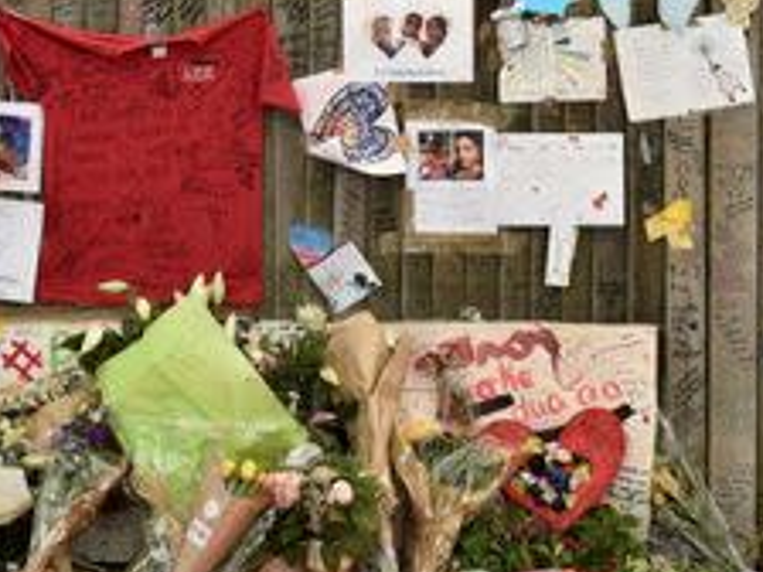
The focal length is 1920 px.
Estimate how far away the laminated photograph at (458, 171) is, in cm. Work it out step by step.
Edges: (452, 121), (452, 235)
True size ≈ 37.5 cm
Apparent size = 235 - 121 = 114 px
Distance from the camera = focal length × true size / apparent size = 1920 × 37.5 / 114 = 631.6 cm
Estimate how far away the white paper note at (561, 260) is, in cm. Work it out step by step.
Edges: (564, 224), (558, 288)
True size ≈ 21.2 cm
Apparent size = √((564 - 558)² + (288 - 224)²) = 64 px
Distance from the camera = focal length × true size / apparent size = 1920 × 21.2 / 64 = 636.0 cm
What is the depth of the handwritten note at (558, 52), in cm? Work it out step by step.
Edges: (499, 58), (606, 58)
True size ≈ 35.3 cm
Apparent size = 606 - 499 = 107 px
Distance from the camera = focal length × true size / apparent size = 1920 × 35.3 / 107 = 633.4 cm
